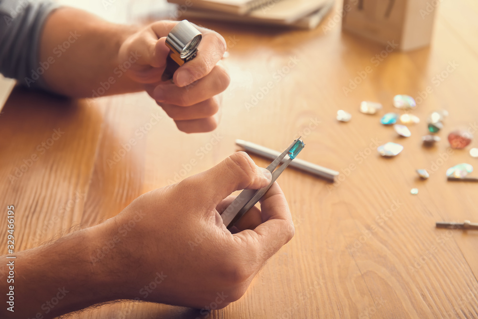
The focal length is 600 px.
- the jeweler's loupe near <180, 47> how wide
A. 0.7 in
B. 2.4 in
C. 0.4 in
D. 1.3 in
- D
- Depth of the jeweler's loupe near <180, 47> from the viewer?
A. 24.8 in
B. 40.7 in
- A
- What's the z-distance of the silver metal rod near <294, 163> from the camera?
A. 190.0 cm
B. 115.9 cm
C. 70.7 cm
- C
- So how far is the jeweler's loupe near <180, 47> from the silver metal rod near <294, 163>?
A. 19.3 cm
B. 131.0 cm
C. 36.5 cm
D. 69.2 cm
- A
